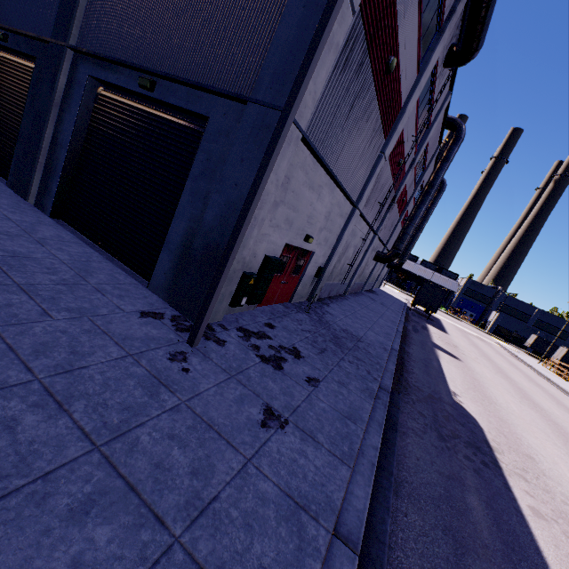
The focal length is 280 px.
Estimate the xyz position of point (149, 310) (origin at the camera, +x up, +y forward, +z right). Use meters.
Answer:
(-0.57, 6.23, -2.95)

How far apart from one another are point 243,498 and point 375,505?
7.33ft

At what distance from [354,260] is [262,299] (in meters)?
11.5

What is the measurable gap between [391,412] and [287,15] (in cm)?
906

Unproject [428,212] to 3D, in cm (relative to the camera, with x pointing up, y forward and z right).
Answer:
(895, 3559, 1807)

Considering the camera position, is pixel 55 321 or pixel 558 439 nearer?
pixel 55 321

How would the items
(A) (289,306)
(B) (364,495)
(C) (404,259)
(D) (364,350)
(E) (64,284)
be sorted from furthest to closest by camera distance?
(C) (404,259), (A) (289,306), (D) (364,350), (E) (64,284), (B) (364,495)

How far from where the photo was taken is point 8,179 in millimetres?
10266

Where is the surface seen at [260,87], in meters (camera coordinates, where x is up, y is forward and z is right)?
(4.03, 5.82, -0.50)

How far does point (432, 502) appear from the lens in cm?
489

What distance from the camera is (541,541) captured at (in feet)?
17.1

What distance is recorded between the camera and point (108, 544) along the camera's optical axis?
2340mm

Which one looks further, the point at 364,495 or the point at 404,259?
the point at 404,259

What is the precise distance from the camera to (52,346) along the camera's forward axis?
13.3ft

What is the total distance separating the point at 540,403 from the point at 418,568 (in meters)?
19.5

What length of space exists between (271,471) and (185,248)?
16.9 ft

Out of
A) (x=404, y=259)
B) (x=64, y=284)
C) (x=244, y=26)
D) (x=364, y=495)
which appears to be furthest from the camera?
(x=404, y=259)

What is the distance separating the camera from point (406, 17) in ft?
27.9

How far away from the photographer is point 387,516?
4.11m

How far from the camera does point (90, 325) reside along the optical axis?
4.86 metres

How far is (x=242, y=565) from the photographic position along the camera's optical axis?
2.61 meters

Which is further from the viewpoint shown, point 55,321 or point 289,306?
point 289,306

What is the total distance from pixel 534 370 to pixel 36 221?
149 ft
